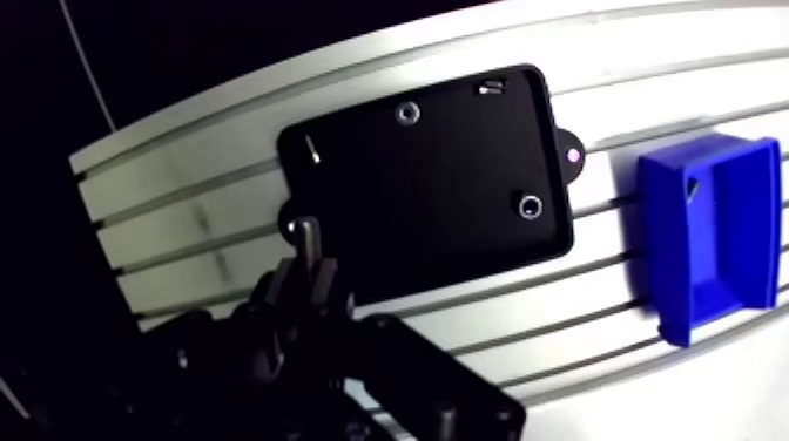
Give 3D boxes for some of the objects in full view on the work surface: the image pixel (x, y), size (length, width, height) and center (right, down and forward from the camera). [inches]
blue plastic bin: [710, 205], [6.6, 4.4, 2.8], [10.4, 0.5, 11.9] in

